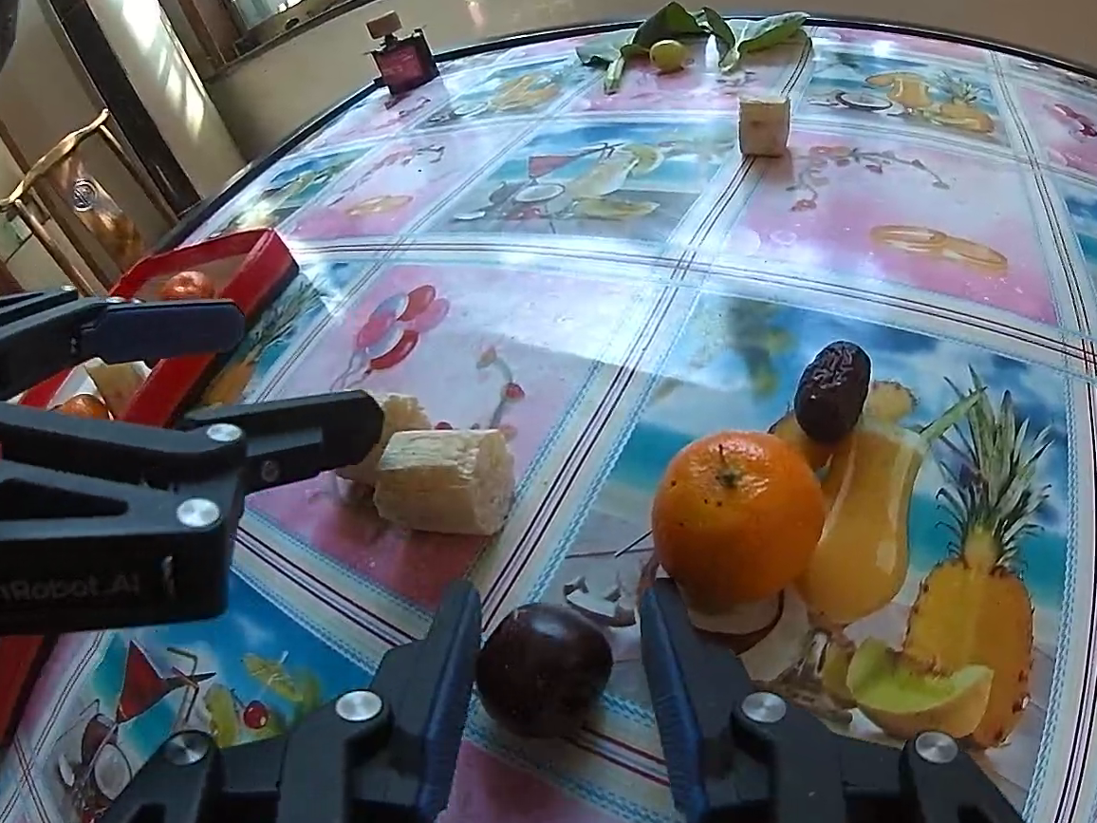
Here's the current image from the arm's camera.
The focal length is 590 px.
Question: What's the minimum gripper opening that fits around the round orange at pixel (740,506) in inches?
Answer: 1.4 inches.

